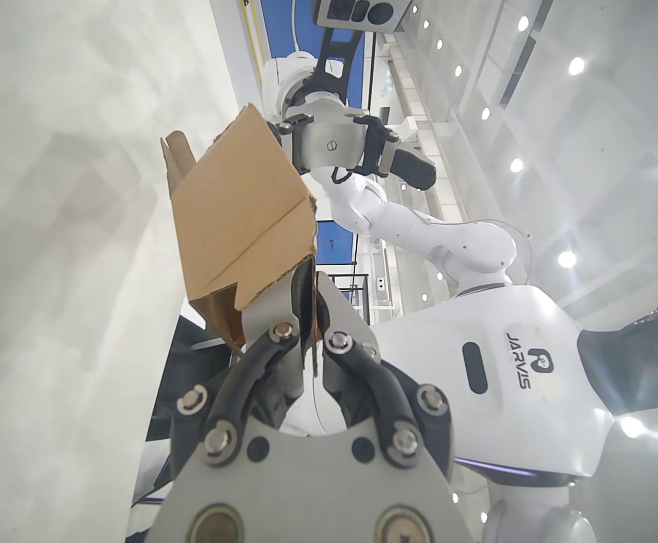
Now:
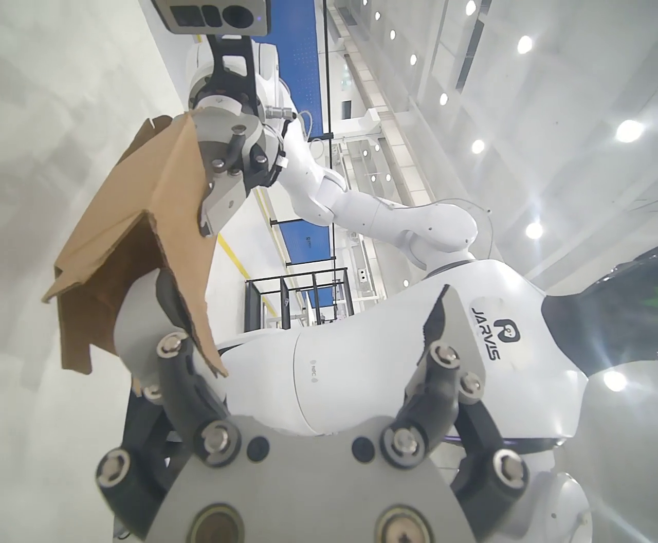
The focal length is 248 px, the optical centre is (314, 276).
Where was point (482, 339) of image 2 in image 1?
[515, 366]
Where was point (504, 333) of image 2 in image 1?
[537, 363]
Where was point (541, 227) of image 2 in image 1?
[574, 256]
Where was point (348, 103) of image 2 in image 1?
[387, 109]
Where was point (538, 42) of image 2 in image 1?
[590, 65]
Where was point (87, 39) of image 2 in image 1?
[159, 28]
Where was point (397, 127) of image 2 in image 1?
[434, 138]
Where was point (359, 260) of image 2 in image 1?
[378, 268]
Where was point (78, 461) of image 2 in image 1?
[110, 432]
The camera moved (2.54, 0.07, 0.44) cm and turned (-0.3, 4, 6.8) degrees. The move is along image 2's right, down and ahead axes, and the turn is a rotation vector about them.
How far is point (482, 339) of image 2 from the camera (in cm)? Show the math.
Same point in image 1: (515, 366)
Lens distortion: too large to triangulate
Depth ≈ 31.8 cm
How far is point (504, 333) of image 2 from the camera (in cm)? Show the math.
Same point in image 1: (537, 363)
Lens distortion: too large to triangulate
Depth ≈ 31.5 cm
